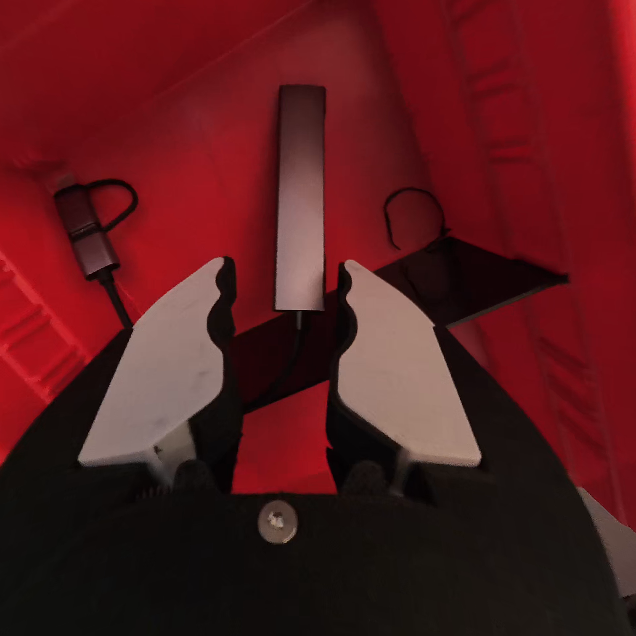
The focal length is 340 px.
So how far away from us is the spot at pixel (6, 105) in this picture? As far as I can tell, the spot at pixel (6, 105) is 9.5 cm from the camera.
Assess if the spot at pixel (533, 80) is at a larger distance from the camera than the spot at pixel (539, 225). No
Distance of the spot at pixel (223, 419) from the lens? From where the picture was taken, the spot at pixel (223, 419) is about 7.3 cm away.
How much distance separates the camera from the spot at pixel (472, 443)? The spot at pixel (472, 443) sits 7.0 cm from the camera.
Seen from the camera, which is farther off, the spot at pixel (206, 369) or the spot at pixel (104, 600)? Of the spot at pixel (206, 369) and the spot at pixel (104, 600), the one farther from the camera is the spot at pixel (206, 369).
